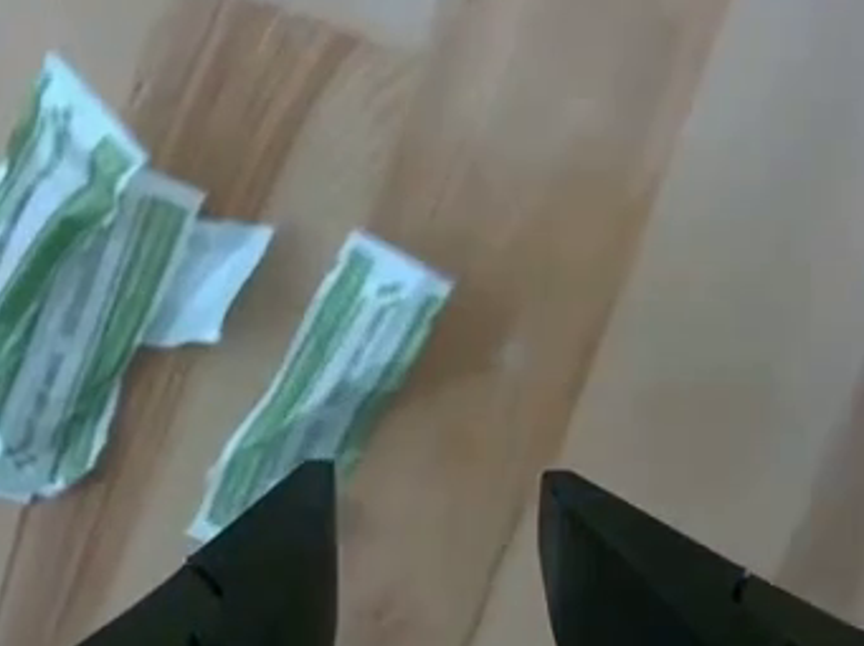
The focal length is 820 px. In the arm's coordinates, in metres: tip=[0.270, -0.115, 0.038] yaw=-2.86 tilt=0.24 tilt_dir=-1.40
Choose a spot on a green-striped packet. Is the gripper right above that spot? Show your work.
Green-striped packet: at (383, 292)
Spot straight below the gripper: (426, 450)
Gap right in the picture ≈ -0.008 m
Gap up in the picture ≈ 0.027 m
Picture right, in the arm's axes = (cos(yaw), sin(yaw)) = (cos(-2.86), sin(-2.86)) = (-0.961, -0.278)
Picture up, in the arm's axes = (-sin(yaw), cos(yaw)) = (0.278, -0.961)
Move = gap right × picture right + gap up × picture up = -0.008 × (-0.961, -0.278) + 0.027 × (0.278, -0.961) = (0.015, -0.024) m
New position = tip + move = (0.270, -0.115) + (0.015, -0.024) = (0.285, -0.139) m
Distance to move = √(0.015² + (-0.024)²) = 0.028 m
Lined up (within 0.02 m)? 0.028 ≥ 0.02, so no
